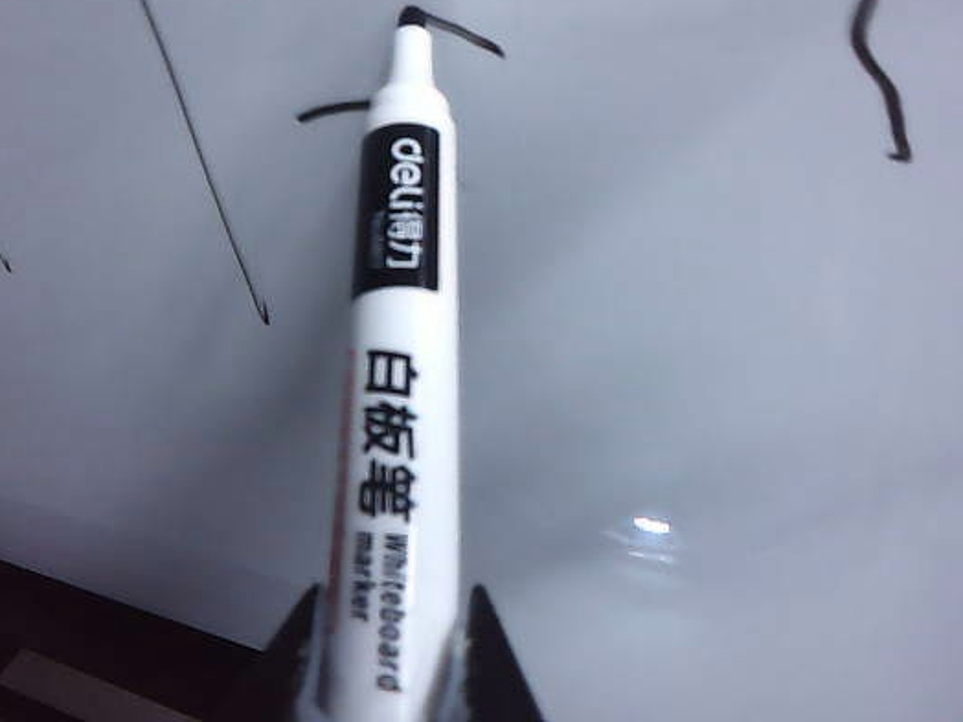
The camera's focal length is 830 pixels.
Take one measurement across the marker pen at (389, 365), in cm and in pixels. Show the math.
Real span ≈ 1.3 cm
Opposite edges: (350, 362), (456, 371)
Span in pixels = √((456 - 350)² + (371 - 362)²) = 106 px
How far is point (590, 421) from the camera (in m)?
0.20
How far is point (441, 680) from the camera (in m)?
0.09
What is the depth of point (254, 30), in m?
0.16
